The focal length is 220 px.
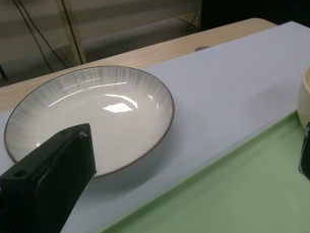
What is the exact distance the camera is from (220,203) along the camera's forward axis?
19.6 centimetres

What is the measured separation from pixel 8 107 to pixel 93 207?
0.766 ft

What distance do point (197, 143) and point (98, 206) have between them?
0.122m

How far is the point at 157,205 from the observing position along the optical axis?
0.196 meters

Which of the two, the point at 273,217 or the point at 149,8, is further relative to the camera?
the point at 149,8

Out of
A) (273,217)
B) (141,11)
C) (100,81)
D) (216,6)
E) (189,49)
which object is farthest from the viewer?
(141,11)

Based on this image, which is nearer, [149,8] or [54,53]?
[54,53]

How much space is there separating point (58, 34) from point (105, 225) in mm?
1380

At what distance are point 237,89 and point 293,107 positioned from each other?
79 mm

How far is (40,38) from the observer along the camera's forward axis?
1.290 m

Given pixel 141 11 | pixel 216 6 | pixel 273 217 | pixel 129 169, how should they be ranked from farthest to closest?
1. pixel 141 11
2. pixel 216 6
3. pixel 129 169
4. pixel 273 217

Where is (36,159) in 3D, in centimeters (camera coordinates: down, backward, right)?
(1.2, -6.6, -3.4)

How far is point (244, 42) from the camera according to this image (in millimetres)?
423

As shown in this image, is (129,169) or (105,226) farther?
(129,169)

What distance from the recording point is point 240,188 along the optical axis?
205 mm

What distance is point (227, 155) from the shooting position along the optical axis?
0.221 meters

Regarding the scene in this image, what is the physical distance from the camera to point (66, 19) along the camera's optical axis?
1.319m

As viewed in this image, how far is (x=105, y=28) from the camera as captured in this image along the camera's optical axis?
4.752ft

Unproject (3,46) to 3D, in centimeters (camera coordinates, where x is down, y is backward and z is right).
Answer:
(-36.8, -122.7, -78.9)

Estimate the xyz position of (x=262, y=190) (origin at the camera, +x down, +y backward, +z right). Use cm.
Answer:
(7.1, -20.2, 10.3)

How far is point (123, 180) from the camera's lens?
0.224 m

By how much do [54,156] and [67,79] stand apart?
0.870 ft

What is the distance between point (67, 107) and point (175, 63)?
0.605 feet
